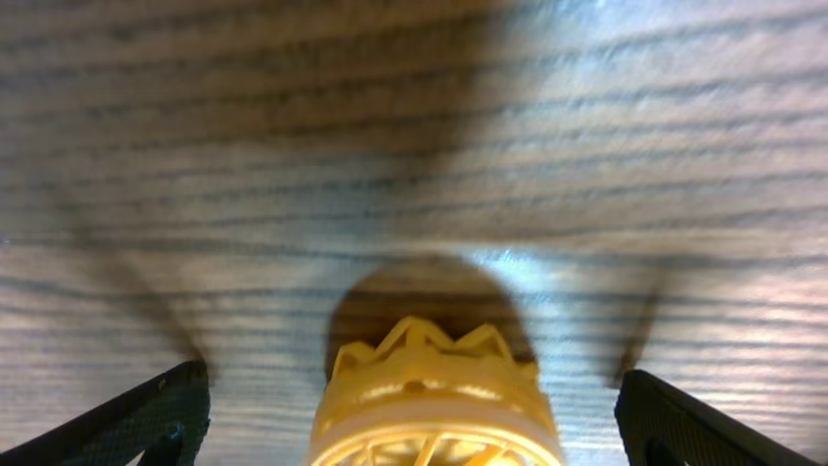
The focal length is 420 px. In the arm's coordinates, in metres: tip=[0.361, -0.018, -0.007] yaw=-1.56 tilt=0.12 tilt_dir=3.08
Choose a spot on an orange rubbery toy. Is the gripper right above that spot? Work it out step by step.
Orange rubbery toy: at (435, 403)
Going straight down, the gripper lands at: (411, 376)
Gap right in the image ~ 0.004 m
Gap up in the image ~ 0.018 m, ignoring height (the point only appears below the landing spot because of the viewpoint)
Image right, in the arm's axes = (cos(yaw), sin(yaw)) = (cos(-1.56), sin(-1.56)) = (0.011, -1.000)
Image up, in the arm's axes = (-sin(yaw), cos(yaw)) = (1.000, 0.011)
Move = gap right * image right + gap up * image up = 0.004 * (0.011, -1.000) + 0.018 * (1.000, 0.011) = (0.018, -0.004) m
Goal = tip + move = (0.361, -0.018) + (0.018, -0.004) = (0.379, -0.022) m
Length of the move = sqrt(0.018**2 + (-0.004)**2) = 0.018 m
Lined up (within 0.02 m)? 0.018 < 0.02, so yes
